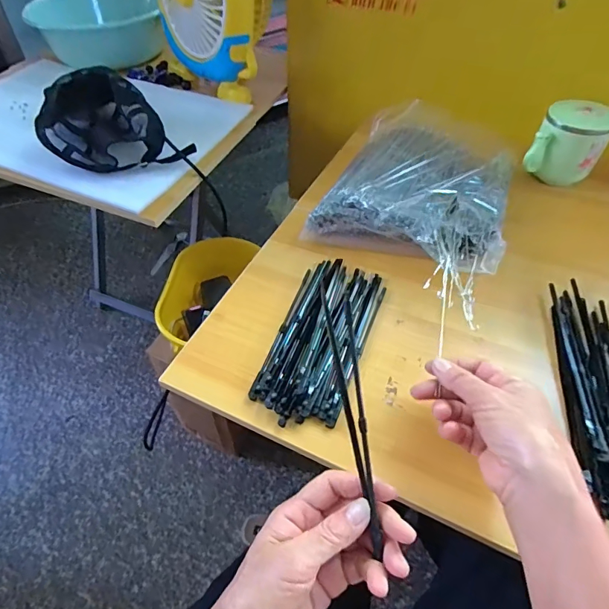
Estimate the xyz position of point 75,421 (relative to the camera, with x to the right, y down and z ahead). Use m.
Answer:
(-0.525, 0.269, 0.908)

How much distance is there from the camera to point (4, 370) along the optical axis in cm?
97.7

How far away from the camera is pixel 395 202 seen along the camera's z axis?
0.483 metres

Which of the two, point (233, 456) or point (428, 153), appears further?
point (233, 456)

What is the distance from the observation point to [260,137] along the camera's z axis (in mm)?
1665

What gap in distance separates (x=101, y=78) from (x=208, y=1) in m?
0.210

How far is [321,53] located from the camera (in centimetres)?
71.7

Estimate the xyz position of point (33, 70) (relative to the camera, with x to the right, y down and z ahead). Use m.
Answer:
(-0.577, -0.494, 0.862)

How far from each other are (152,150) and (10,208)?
114.4 centimetres

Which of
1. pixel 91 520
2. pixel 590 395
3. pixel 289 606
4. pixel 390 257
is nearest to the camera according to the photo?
pixel 289 606

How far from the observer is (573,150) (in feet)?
1.838

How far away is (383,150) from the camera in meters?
0.550

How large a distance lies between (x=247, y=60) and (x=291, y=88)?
10.2 cm

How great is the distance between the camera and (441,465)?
0.347m

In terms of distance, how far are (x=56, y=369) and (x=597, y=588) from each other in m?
1.082

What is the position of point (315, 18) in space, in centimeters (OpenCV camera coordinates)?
(1.3, -44.6, 68.0)

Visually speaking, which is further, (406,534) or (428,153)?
(428,153)

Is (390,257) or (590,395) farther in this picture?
(390,257)

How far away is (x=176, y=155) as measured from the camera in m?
0.615

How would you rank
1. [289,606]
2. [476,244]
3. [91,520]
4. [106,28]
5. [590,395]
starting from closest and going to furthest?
1. [289,606]
2. [590,395]
3. [476,244]
4. [91,520]
5. [106,28]

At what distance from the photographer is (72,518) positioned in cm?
76.3

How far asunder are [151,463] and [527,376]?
2.444 feet

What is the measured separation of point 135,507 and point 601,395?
793 millimetres
